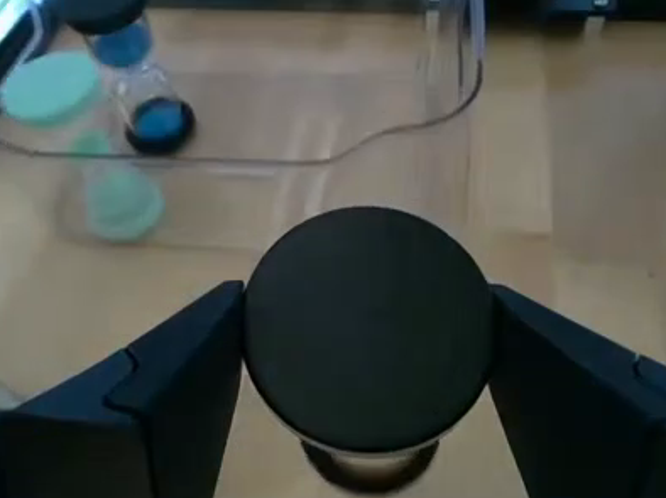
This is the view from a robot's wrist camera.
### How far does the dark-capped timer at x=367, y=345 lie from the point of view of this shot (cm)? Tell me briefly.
The distance from the camera to the dark-capped timer at x=367, y=345 is 9.4 centimetres.

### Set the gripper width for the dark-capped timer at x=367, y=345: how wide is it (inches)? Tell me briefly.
The breadth of the dark-capped timer at x=367, y=345 is about 1.8 inches.

